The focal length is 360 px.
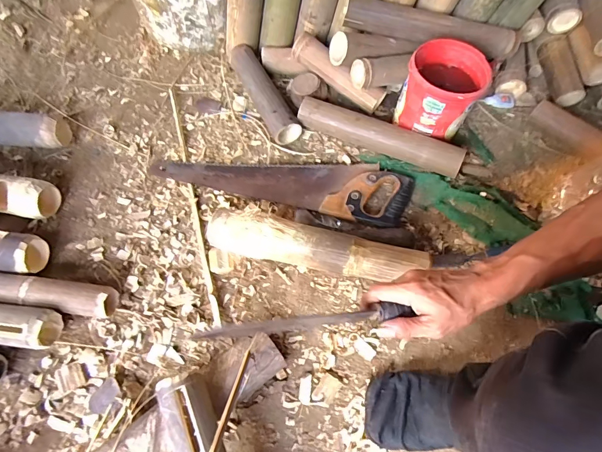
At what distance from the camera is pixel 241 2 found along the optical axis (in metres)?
0.729

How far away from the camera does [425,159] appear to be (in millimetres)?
694

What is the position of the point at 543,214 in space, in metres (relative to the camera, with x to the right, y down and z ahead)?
(0.452, -0.022, 0.679)

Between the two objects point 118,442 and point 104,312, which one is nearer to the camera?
point 118,442

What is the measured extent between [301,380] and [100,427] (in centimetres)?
29.9

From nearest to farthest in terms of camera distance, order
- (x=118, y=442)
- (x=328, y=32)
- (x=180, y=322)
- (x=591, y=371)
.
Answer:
1. (x=591, y=371)
2. (x=118, y=442)
3. (x=180, y=322)
4. (x=328, y=32)

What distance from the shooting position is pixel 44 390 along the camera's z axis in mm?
549

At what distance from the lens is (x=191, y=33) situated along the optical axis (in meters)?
0.841

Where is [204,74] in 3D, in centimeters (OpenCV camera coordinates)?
(-22.3, -35.1, 84.1)

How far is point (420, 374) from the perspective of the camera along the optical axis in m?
0.542

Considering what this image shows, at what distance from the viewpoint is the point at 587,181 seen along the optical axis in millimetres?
637

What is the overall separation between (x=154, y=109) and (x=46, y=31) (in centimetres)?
42.8

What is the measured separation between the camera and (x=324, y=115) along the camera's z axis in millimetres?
723

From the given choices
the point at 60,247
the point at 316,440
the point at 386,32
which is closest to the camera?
the point at 316,440

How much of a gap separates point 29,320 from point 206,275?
0.259m

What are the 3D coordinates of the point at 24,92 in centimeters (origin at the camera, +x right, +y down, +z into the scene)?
(-64.1, -31.0, 84.3)

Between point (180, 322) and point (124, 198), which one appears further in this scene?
point (124, 198)

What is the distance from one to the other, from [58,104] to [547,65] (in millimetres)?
1080

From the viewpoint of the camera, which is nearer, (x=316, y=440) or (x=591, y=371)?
(x=591, y=371)

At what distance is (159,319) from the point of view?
1.944 feet

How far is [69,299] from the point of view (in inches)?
22.04

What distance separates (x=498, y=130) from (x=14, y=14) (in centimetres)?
123.1

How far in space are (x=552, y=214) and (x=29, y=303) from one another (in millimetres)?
903
